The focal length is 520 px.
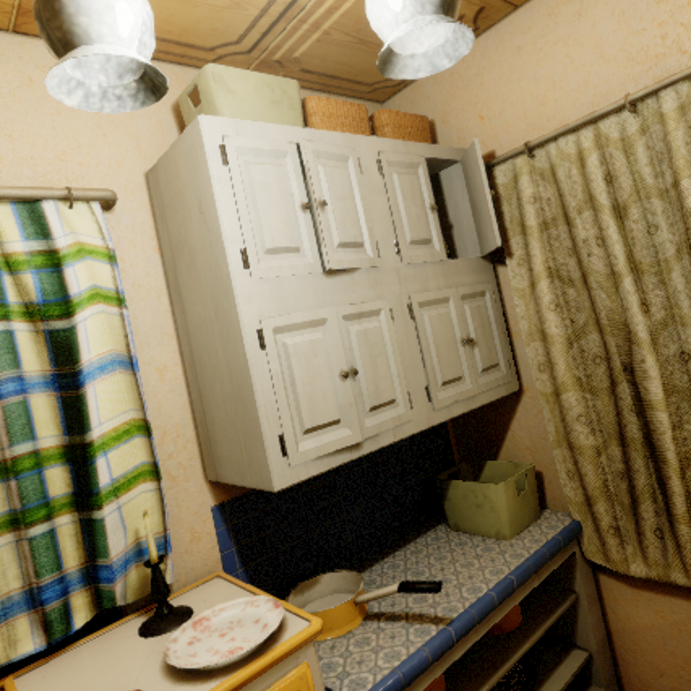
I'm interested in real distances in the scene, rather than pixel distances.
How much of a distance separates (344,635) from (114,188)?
167 centimetres

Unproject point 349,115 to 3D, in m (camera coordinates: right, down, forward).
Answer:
(0.02, -0.92, 2.02)

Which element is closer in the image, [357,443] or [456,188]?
[357,443]

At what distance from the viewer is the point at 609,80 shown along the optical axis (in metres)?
1.83

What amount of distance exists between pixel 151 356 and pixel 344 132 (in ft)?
3.64

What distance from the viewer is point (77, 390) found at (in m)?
1.57

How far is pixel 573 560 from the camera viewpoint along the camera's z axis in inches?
85.0

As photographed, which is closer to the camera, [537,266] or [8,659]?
[8,659]

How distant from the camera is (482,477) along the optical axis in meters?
2.48

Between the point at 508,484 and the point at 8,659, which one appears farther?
the point at 508,484

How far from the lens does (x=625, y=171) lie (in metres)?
1.74

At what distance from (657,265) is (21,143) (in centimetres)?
213

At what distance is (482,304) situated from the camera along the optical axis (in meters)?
2.21

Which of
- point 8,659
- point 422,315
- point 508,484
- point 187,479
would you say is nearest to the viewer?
point 8,659

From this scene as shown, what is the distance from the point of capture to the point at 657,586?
205cm

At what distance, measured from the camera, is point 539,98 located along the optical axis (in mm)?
2040

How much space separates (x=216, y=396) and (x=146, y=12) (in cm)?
111

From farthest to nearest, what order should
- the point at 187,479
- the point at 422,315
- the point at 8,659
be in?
the point at 422,315 → the point at 187,479 → the point at 8,659

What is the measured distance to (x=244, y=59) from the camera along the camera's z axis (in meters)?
2.04

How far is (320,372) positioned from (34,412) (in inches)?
32.4

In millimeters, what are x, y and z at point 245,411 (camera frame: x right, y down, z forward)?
(-294, 191, 1572)

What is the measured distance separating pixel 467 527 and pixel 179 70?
2.22 metres

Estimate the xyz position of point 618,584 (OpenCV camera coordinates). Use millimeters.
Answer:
(1136, 983, 2177)
